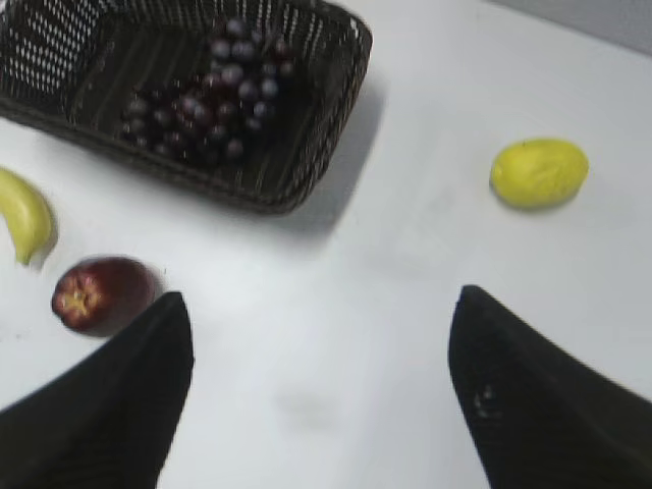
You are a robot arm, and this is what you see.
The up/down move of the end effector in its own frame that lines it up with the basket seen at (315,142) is 3 cm down.
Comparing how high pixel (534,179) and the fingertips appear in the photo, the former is higher.
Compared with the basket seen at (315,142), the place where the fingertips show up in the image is lower.
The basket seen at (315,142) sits 31 cm from the gripper's fingertips.
